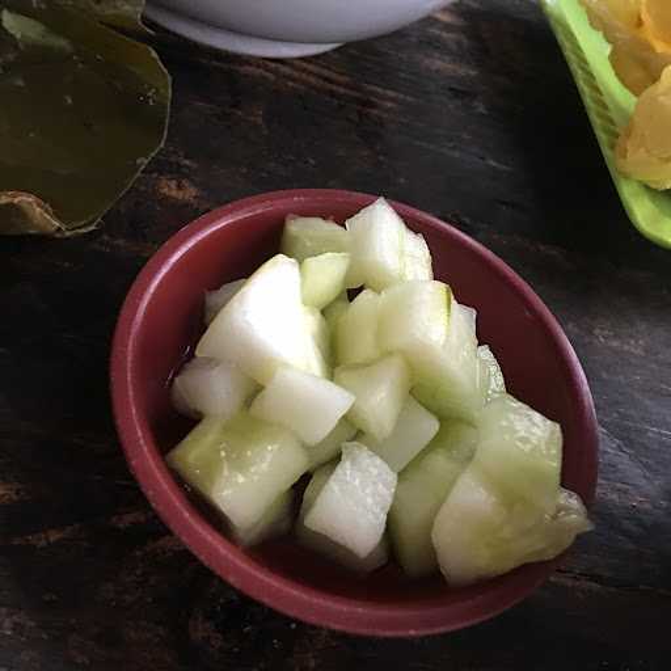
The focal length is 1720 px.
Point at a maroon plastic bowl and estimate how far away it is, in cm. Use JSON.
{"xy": [281, 560], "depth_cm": 38.5}
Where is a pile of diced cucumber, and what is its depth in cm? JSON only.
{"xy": [367, 414], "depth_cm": 37.8}
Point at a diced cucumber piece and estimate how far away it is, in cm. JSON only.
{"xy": [499, 530], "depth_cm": 37.0}
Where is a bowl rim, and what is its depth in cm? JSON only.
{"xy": [228, 551], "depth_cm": 36.1}
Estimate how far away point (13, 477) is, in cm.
39.0
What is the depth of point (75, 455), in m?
0.40
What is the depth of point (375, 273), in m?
0.41
